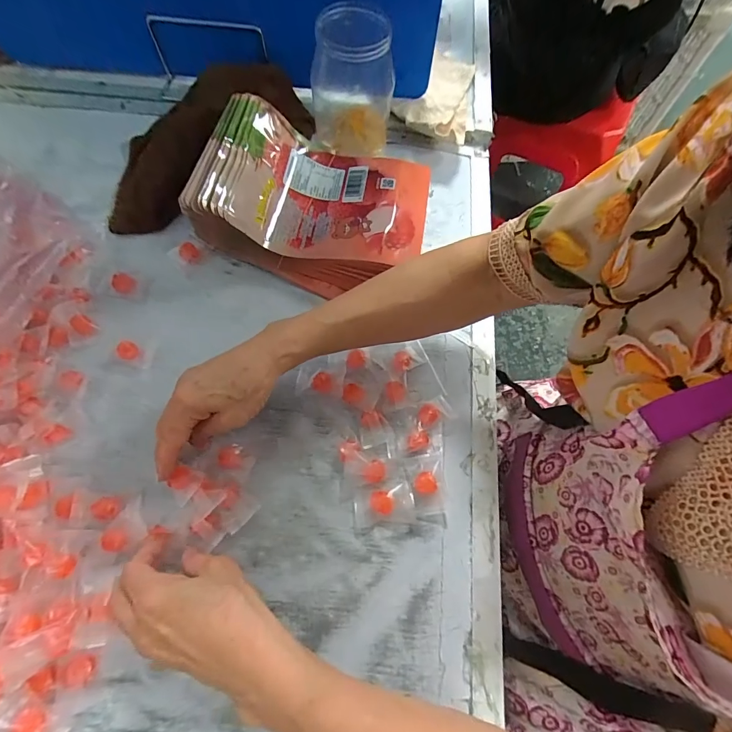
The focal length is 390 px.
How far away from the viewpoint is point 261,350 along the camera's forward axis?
32.3 cm

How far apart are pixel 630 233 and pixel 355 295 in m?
0.200

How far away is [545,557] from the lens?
0.341 m

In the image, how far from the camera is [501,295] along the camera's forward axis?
13.43 inches

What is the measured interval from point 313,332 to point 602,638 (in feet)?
1.085

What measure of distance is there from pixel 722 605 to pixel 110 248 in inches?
23.42

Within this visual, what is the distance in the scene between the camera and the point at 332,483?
14.68 inches

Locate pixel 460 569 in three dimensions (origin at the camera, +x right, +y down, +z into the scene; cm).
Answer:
(8.2, 17.8, 34.4)

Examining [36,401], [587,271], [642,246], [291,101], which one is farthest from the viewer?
[291,101]

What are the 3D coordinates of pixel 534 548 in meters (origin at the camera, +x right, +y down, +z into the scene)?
(0.150, 0.163, 0.351)

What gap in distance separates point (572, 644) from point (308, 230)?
0.471 meters

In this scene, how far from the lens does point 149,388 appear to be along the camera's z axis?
0.404m

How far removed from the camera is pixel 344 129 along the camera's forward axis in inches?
21.14

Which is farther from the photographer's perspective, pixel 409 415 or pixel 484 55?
pixel 484 55

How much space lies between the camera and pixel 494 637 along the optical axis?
0.324 m

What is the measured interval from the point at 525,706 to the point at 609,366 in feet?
1.113

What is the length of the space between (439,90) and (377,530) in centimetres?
56.4

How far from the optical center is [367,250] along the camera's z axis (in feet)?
1.397

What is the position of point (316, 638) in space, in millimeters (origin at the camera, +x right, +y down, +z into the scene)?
(-40, 223, 322)

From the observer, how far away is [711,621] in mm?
199

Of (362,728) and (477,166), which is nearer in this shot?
(362,728)

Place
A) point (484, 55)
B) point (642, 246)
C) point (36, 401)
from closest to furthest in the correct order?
1. point (642, 246)
2. point (36, 401)
3. point (484, 55)

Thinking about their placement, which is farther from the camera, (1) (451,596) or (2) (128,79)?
(2) (128,79)
